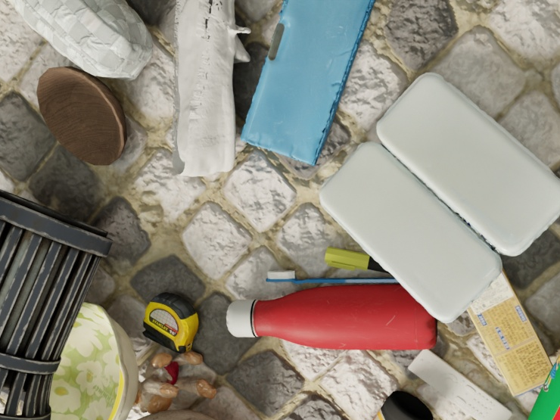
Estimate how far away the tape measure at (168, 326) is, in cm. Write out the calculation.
Opposite edges: (173, 292), (173, 351)
Actual size across the line of sight: about 7.0 cm
Apparent size = 351 - 292 = 59 px
Focal length: about 690 px
Distance from the camera = focal length * actual size / apparent size = 690 * 7.0 / 59 = 81.9 cm
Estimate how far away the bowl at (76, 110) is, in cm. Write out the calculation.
Opposite edges: (42, 73), (122, 153)
Actual size across the line of sight: about 12.5 cm
Apparent size = sqrt((122 - 42)^2 + (153 - 73)^2) = 113 px
Distance from the camera = focal length * actual size / apparent size = 690 * 12.5 / 113 = 76.3 cm
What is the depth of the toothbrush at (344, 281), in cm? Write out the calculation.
Opposite edges: (267, 273), (397, 283)
Actual size across the line of sight: about 14.9 cm
Apparent size = sqrt((397 - 267)^2 + (283 - 273)^2) = 130 px
Distance from the camera = focal length * actual size / apparent size = 690 * 14.9 / 130 = 79.1 cm
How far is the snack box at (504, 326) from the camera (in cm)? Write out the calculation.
Opposite edges: (486, 289), (539, 387)
Actual size across the line of sight: about 12.2 cm
Apparent size = sqrt((539 - 486)^2 + (387 - 289)^2) = 111 px
Distance from the camera = focal length * actual size / apparent size = 690 * 12.2 / 111 = 75.8 cm
